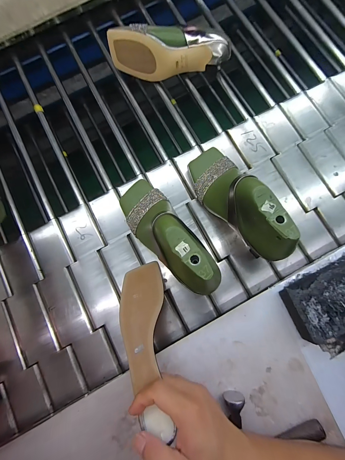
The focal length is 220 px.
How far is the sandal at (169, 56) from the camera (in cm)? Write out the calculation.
Edges: (109, 49), (230, 56)
Real size ≈ 24.7 cm
Size in pixels = sqrt((230 - 109)^2 + (56 - 49)^2) = 121 px
Distance = focal length * real size / size in pixels = 220 * 24.7 / 121 = 44.9 cm
